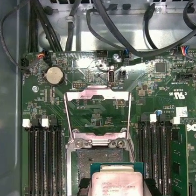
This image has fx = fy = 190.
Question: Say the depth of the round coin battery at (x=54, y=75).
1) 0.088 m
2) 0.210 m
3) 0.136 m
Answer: 2

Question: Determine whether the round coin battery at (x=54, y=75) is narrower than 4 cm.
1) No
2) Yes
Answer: 2

